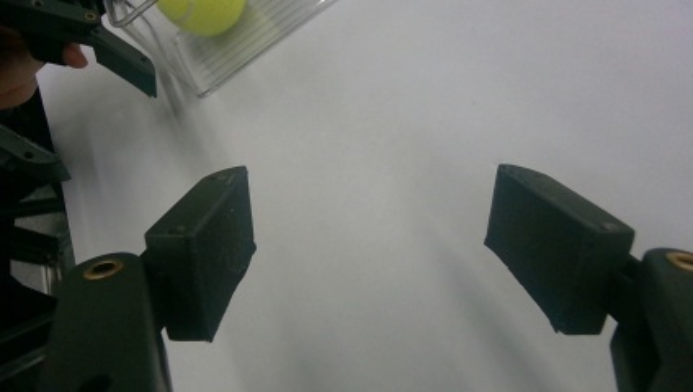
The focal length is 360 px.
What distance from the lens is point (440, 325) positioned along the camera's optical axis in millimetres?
153

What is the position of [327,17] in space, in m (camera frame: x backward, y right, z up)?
(-0.260, -0.013, 0.131)

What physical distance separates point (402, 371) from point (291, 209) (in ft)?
0.33

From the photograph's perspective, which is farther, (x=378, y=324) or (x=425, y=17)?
(x=425, y=17)

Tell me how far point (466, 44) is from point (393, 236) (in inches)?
4.84

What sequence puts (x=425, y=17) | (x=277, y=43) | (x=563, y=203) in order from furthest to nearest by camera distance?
(x=277, y=43)
(x=425, y=17)
(x=563, y=203)

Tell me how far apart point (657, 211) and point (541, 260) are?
0.331 feet

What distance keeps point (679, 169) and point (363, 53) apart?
0.572 ft

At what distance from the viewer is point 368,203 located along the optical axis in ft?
0.62

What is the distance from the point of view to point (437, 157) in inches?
7.30

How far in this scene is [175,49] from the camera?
1.006 ft

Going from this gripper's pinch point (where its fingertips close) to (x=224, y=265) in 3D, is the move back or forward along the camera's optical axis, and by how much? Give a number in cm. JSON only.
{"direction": "back", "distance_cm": 2.9}

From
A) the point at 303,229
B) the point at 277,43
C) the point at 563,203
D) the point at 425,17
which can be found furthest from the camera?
the point at 277,43

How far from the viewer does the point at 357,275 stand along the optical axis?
6.85 inches

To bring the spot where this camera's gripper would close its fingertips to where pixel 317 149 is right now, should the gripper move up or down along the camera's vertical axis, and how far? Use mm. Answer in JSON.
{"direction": "up", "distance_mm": 34}

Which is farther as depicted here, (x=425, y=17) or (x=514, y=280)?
(x=425, y=17)

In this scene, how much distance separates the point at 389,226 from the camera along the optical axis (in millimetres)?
179

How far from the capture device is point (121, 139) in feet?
0.94

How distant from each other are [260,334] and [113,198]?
16.7cm

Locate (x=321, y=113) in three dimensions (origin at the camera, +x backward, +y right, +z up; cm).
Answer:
(-22.5, -1.6, 5.2)

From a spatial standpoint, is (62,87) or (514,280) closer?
(514,280)

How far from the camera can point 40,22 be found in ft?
0.62

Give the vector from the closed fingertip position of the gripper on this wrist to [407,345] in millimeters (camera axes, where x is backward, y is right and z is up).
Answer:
(-42, 18, -59)

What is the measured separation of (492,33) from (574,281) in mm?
177

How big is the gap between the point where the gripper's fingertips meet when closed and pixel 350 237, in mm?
73

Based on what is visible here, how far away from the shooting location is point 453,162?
181 millimetres

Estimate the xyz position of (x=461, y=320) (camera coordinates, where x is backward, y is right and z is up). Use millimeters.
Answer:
(-151, 49, -53)
